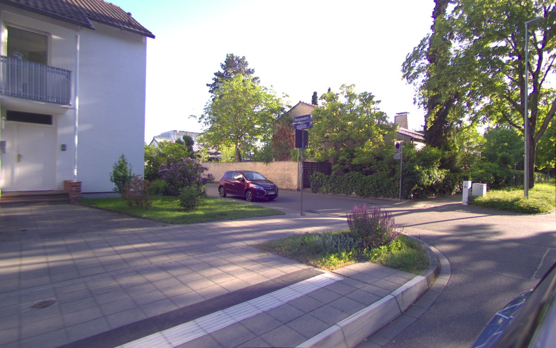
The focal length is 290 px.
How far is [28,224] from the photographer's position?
6.55m

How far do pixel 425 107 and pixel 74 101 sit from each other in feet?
70.2

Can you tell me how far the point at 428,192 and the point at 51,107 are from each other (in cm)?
1809

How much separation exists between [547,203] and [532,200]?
0.54m

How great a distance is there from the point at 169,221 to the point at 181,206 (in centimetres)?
164

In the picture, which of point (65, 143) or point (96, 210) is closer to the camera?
point (96, 210)

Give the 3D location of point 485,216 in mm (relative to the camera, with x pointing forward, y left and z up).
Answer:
(10219, -7520, -1579)

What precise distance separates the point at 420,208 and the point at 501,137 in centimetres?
8160

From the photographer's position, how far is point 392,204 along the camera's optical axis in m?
14.5

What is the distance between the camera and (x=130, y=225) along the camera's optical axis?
22.7 feet

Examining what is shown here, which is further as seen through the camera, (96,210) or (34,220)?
(96,210)

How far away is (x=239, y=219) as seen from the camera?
27.1 feet

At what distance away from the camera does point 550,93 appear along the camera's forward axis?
1999cm

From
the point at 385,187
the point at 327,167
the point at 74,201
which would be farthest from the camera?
the point at 327,167

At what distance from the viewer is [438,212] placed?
444 inches

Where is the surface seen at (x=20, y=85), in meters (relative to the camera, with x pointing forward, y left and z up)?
(8.19, 7.23, 2.33)

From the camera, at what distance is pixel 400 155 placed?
1479 centimetres

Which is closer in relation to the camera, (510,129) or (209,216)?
(209,216)

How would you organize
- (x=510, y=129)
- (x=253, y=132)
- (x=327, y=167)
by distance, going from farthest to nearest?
(x=510, y=129) > (x=253, y=132) > (x=327, y=167)

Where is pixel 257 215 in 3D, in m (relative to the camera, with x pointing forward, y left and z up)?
(8.82, 0.52, -1.33)

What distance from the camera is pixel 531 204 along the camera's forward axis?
1199cm

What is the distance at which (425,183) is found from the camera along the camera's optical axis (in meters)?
16.0

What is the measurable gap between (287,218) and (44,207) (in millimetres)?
7120
